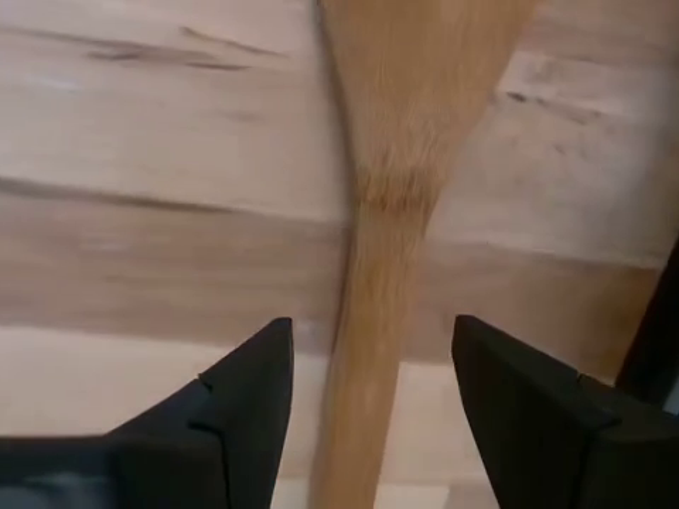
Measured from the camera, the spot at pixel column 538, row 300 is 16 cm away.
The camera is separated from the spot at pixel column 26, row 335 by 14 cm.
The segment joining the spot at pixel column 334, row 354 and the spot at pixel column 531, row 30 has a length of 11 cm.
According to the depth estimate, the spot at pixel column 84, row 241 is 13 cm from the camera.
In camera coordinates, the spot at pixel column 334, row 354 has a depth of 16 cm.
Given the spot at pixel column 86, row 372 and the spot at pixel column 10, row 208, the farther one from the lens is the spot at pixel column 86, row 372.
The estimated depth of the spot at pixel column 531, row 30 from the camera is 12 cm.
